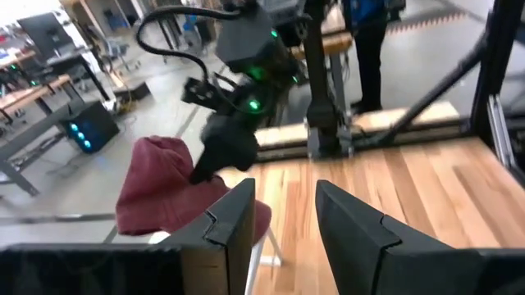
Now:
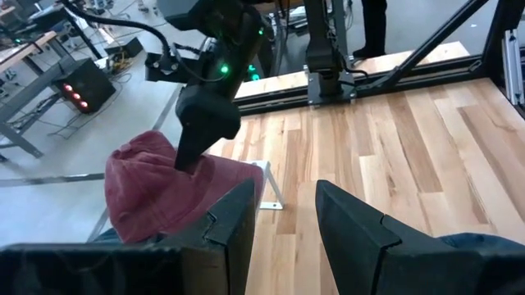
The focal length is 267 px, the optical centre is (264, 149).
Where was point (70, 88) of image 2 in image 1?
[75, 127]
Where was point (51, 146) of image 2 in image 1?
[48, 184]
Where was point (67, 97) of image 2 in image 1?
[72, 136]
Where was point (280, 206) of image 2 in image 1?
[278, 262]
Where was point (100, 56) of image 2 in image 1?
[108, 99]
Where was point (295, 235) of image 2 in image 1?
[294, 292]
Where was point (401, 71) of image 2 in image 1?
[396, 128]
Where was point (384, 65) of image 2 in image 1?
[380, 123]
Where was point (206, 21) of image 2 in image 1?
moved
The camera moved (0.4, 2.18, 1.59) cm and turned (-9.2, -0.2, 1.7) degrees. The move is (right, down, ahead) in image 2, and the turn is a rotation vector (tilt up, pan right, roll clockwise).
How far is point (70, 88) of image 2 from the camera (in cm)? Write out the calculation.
In image 1: (75, 127)
Lens distortion: small
Without the rotation = (75, 127) rotated by (9.2, 0.2, -1.7) degrees = (70, 89)
Shift in y = 89 - 88 = 1 px, too small to triangulate
Estimated depth ~ 286.9 cm
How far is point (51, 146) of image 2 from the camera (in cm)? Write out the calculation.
In image 1: (48, 184)
Lens distortion: small
Without the rotation = (48, 184) rotated by (9.2, 0.2, -1.7) degrees = (52, 147)
Shift in x = 52 - 51 = 1 px, too small to triangulate
Estimated depth ~ 286.1 cm
